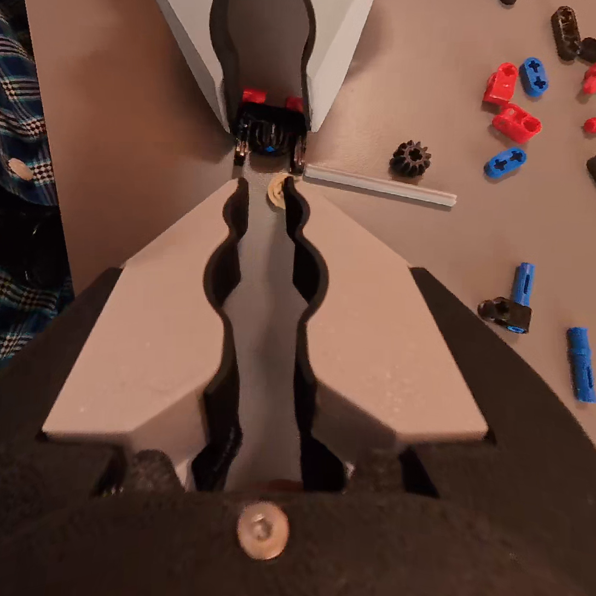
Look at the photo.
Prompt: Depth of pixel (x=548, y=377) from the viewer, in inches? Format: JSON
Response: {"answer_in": 6.4}

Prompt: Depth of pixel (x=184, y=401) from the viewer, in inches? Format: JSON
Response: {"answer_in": 2.7}

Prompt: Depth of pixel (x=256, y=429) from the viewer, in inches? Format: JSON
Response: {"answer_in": 5.9}

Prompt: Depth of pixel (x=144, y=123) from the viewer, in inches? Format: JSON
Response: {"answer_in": 6.0}

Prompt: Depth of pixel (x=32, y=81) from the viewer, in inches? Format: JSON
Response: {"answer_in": 6.9}

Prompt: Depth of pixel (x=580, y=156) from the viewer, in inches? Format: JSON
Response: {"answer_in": 6.8}

